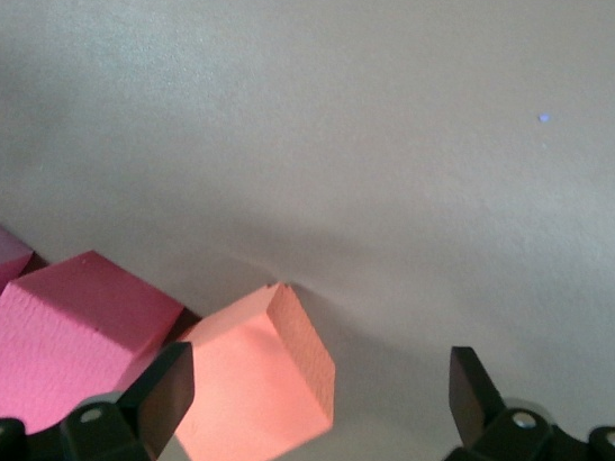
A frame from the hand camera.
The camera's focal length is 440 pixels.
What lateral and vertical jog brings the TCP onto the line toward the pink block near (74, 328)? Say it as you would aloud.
Left by eleven centimetres / up by one centimetre

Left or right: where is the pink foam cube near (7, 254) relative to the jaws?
Left

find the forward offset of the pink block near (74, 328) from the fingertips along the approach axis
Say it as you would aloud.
Two centimetres

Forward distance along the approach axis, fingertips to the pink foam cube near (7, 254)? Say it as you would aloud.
Six centimetres

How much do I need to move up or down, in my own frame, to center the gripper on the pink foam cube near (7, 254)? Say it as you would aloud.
Up by three centimetres

